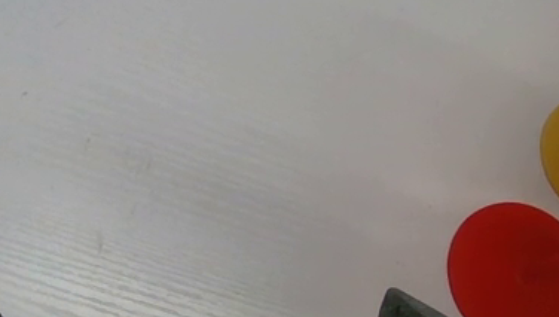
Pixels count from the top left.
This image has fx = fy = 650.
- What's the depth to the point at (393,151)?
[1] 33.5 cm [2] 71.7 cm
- 1
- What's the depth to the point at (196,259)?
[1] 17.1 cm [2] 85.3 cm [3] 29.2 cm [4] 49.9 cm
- 3
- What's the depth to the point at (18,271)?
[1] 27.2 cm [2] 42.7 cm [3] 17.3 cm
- 1
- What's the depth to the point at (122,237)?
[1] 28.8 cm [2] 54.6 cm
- 1
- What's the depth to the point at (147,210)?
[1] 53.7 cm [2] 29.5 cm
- 2
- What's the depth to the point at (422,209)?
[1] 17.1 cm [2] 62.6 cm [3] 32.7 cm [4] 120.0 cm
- 3
